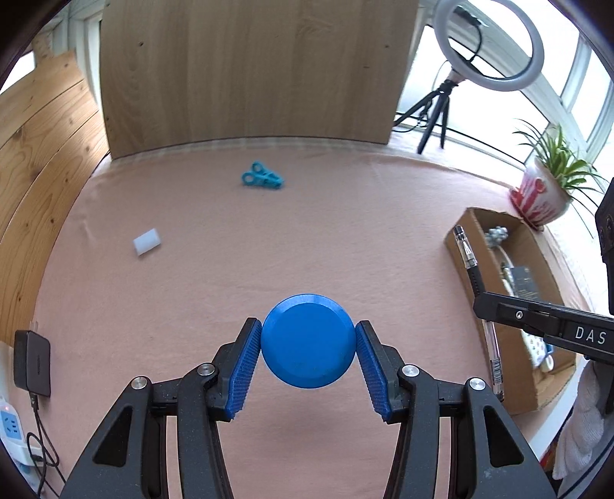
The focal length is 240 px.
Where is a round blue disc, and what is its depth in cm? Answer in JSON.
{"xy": [308, 342], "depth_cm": 11.1}
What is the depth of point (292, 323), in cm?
11.4
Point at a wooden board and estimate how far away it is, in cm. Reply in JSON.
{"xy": [250, 69], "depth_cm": 27.2}
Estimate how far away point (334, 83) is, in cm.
31.8
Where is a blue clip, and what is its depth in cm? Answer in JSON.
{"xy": [262, 177], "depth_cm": 28.0}
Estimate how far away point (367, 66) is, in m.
0.30
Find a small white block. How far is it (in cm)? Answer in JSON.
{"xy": [147, 242], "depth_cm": 20.7}
